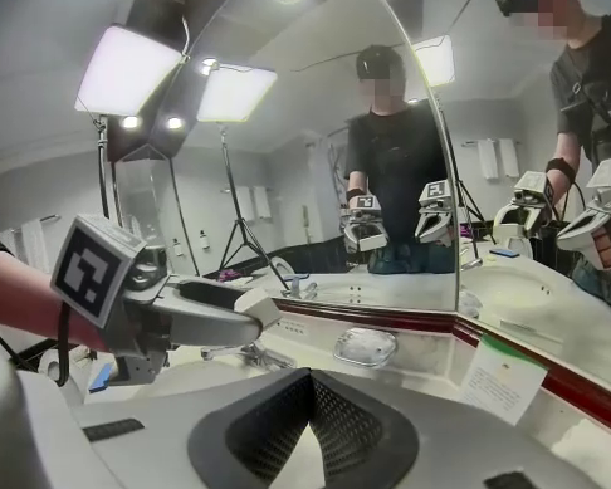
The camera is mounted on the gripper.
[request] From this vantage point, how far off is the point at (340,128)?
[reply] The point at (340,128) appears at a camera distance of 84.3 in.
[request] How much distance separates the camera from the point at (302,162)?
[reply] The range from the camera to the point at (302,162) is 81.5 in.
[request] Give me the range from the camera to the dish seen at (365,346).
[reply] The dish seen at (365,346) sits 11.3 in from the camera.
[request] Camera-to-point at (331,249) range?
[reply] The point at (331,249) appears at a camera distance of 87.4 in.
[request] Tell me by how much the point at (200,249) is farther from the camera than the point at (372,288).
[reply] Measured from the camera, the point at (200,249) sits behind the point at (372,288) by 32.3 in.
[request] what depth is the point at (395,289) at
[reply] The z-distance from the camera to the point at (395,289) is 27.3 in.
